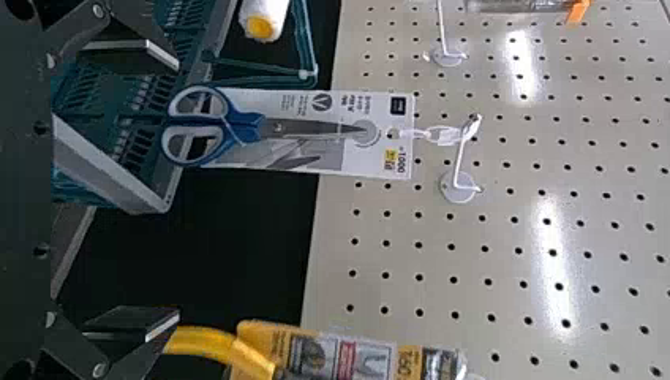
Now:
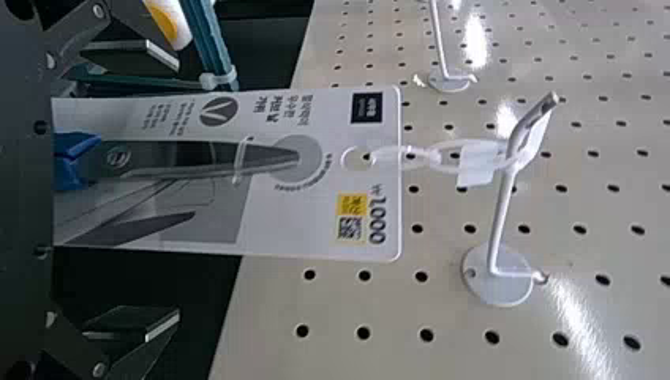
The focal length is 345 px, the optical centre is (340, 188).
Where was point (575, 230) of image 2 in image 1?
[504, 164]
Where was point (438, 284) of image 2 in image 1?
[426, 191]
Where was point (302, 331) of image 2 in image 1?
[356, 212]
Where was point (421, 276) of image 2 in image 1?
[417, 187]
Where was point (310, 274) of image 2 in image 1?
[359, 184]
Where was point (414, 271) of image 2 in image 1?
[414, 184]
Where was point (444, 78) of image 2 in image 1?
[444, 55]
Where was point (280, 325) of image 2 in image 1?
[344, 208]
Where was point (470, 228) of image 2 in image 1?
[447, 162]
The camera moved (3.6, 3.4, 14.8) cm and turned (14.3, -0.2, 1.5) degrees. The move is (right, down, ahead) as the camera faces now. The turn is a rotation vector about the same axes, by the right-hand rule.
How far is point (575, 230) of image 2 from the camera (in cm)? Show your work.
Match in image 1: (504, 164)
Lens distortion: small
With the camera's turn undone = (504, 164) rotated by (-14.3, 0.2, -1.5) degrees = (508, 246)
Parallax in x = 508 - 575 = -67 px
Pixels from centre = 508 - 340 = 168 px
Depth = (focal length × move right - pixels from centre × move ahead) / parallax = (345 × 3.6 - 168 × 14.8) / (-67) = (1242 - 2486.4) / (-67) = -1244.4 / (-67) = 18.6 cm
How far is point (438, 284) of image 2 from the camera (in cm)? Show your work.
Match in image 1: (426, 191)
Lens distortion: small
With the camera's turn undone = (426, 191) rotated by (-14.3, 0.2, -1.5) degrees = (431, 277)
Parallax in x = 431 - 438 = -7 px, too small to triangulate
Depth ≈ 17.2 cm
